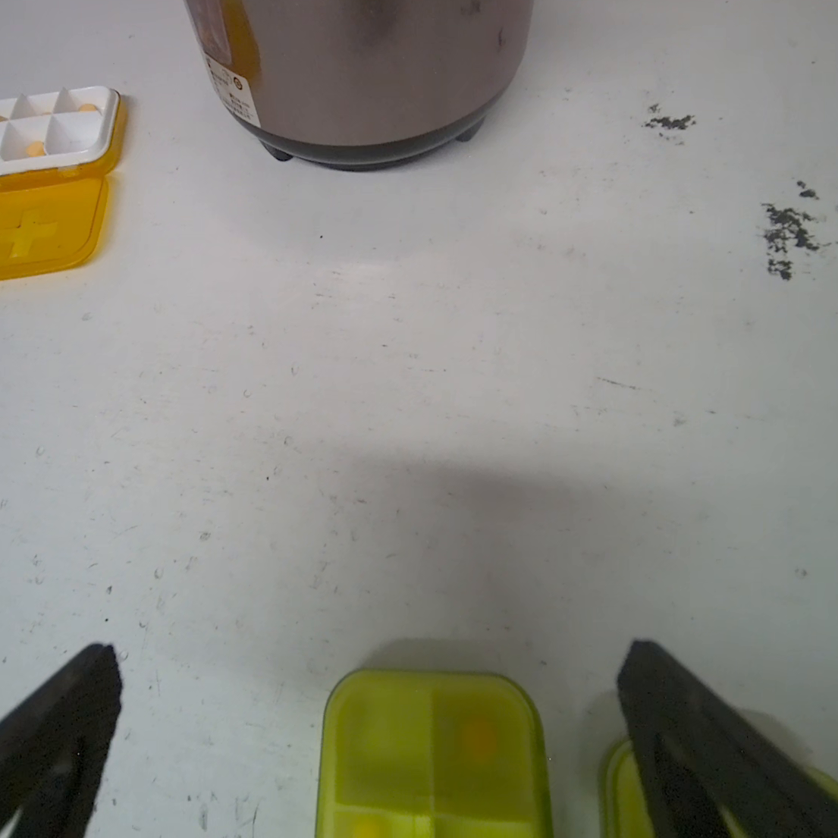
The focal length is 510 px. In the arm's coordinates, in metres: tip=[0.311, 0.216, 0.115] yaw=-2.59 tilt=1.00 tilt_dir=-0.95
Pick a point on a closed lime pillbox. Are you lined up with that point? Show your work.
Closed lime pillbox: pixel (431, 747)
Where the gripper would land, going straight down: (399, 683)
Gap right in the picture ≈ 0.009 m
Gap up in the picture ≈ -0.016 m
Picture right, in the arm's axes = (cos(yaw), sin(yaw)) = (cos(-2.59), sin(-2.59)) = (-0.852, -0.524)
Picture up, in the arm's axes = (-sin(yaw), cos(yaw)) = (0.524, -0.852)
Move = gap right · picture right + gap up · picture up = 0.009 · (-0.852, -0.524) + (-0.016) · (0.524, -0.852) = (-0.016, 0.009) m
Goal = tip + move = (0.311, 0.216) + (-0.016, 0.009) = (0.295, 0.225) m
Length of the move = √((-0.016)² + 0.009²) = 0.018 m
Lined up (within 0.02 m)? 0.018 < 0.02, so yes
